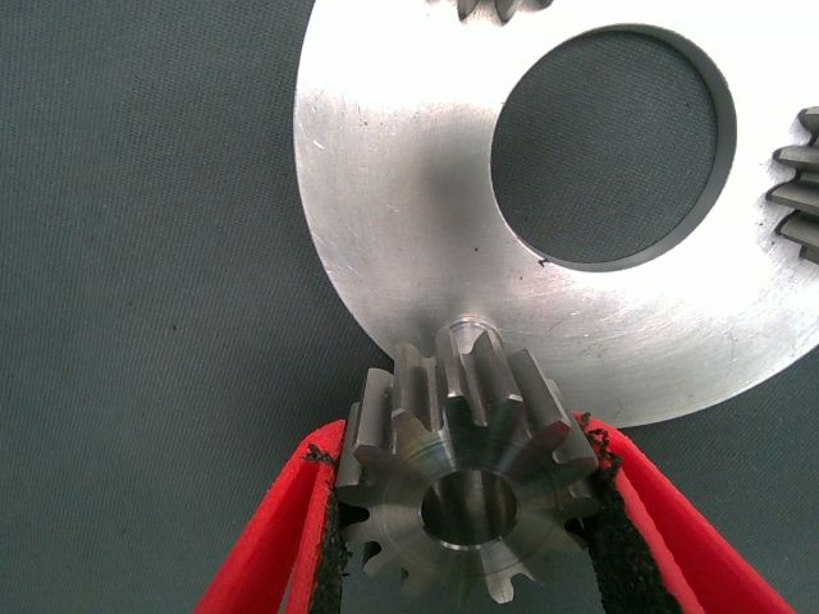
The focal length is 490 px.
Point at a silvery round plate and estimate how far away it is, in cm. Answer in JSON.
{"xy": [422, 232], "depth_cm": 11.3}
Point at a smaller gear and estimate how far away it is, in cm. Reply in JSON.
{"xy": [467, 493], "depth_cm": 8.2}
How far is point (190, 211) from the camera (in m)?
0.122
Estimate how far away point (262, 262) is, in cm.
12.5
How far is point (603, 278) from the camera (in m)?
0.114
